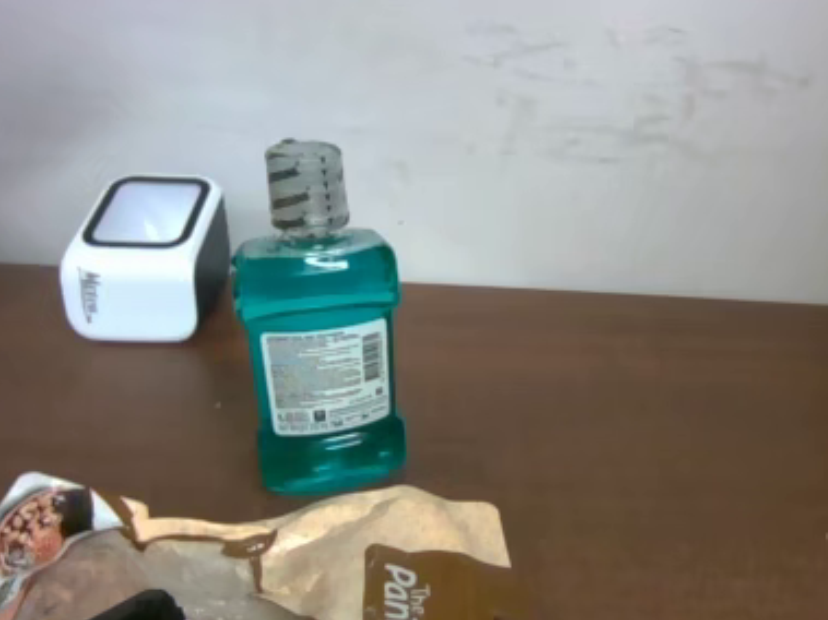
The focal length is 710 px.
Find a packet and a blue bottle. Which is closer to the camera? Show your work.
Packet: pixel (350, 601), depth ≈ 27.7 cm
Blue bottle: pixel (317, 293), depth ≈ 32.0 cm
Comparison: 27.7 < 32.0
Closer to the camera: packet
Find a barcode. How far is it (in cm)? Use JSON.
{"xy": [376, 337], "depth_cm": 34.6}
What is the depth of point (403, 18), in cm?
53.1
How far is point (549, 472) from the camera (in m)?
0.403
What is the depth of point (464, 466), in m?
0.403
